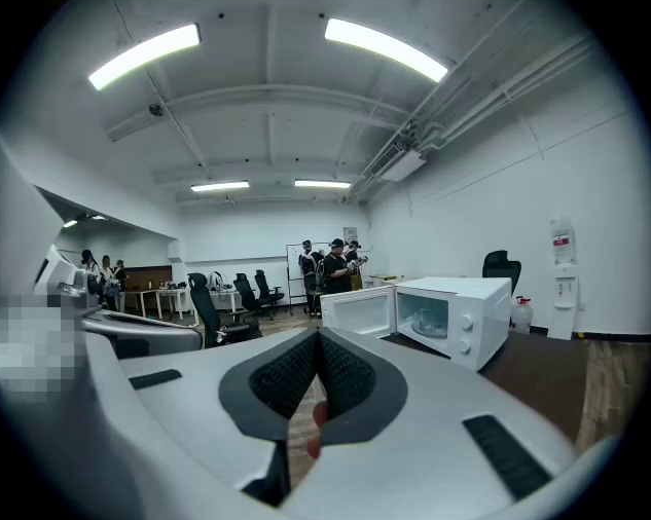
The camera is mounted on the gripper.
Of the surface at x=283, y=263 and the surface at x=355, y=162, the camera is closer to the surface at x=355, y=162.
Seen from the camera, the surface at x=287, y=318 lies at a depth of 326 centimetres.
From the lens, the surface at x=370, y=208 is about 471 centimetres away.
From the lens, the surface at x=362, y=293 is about 69 centimetres away.
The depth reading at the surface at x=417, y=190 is 289 centimetres.
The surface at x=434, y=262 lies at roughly 268 centimetres from the camera.
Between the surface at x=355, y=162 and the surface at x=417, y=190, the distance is 155 centimetres.
